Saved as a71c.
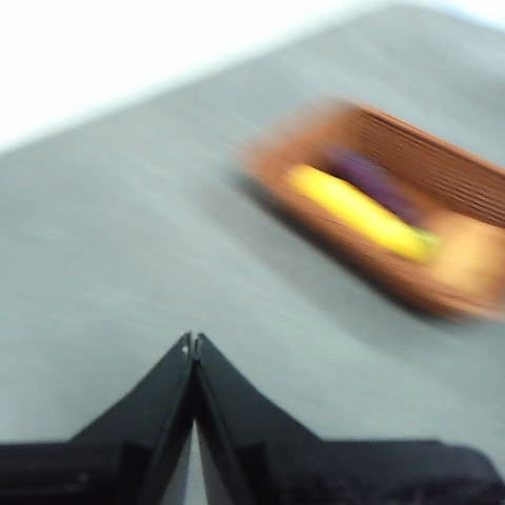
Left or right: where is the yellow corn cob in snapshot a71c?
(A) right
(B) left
(A)
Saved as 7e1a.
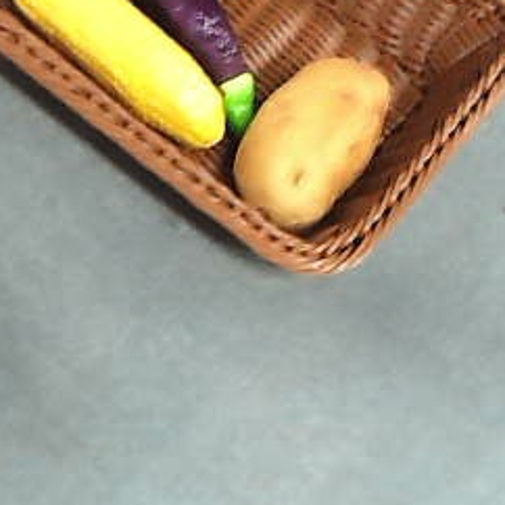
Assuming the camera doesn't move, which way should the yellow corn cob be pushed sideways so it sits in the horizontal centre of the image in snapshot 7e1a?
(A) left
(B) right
(B)
